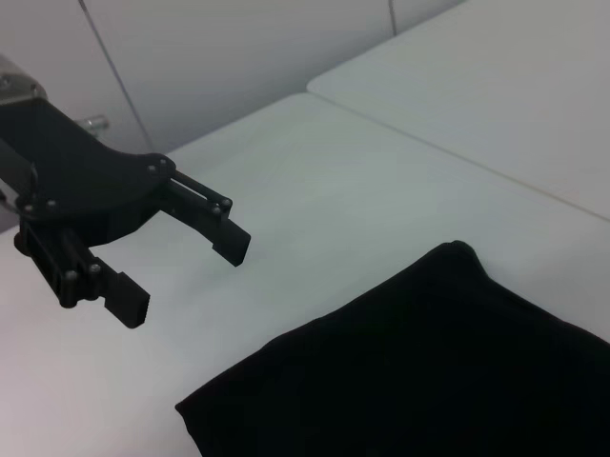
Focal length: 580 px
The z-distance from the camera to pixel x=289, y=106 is 76.6 cm.
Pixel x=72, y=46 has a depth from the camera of 69.9 cm.
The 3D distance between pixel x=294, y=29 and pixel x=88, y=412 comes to 58.2 cm.
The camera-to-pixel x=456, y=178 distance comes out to 52.7 cm.
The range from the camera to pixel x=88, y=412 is 41.5 cm.
